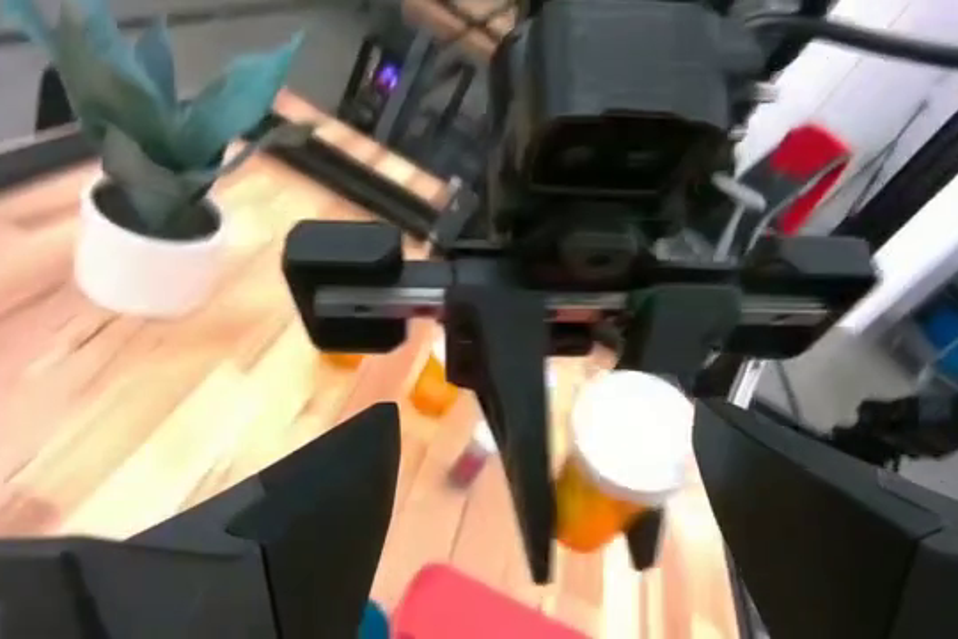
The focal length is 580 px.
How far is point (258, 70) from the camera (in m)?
0.41
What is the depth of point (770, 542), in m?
0.08
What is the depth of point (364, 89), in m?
2.68
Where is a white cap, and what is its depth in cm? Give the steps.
Pixel: (634, 414)
Opposite edges: (626, 500), (635, 372)
Apparent span = sqrt((635 - 626)^2 + (500 - 372)^2) = 128 px
Physical span ≈ 2.7 cm
Depth = focal length * physical span / apparent span = 580 * 2.7 / 128 = 12.2 cm
